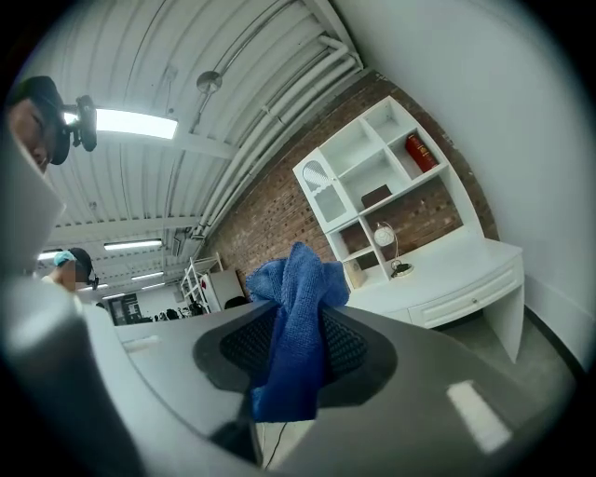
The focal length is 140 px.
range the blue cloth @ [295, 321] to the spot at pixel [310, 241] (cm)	149.2
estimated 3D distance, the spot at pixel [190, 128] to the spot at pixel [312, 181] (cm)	160.2
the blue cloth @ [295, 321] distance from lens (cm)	9.8
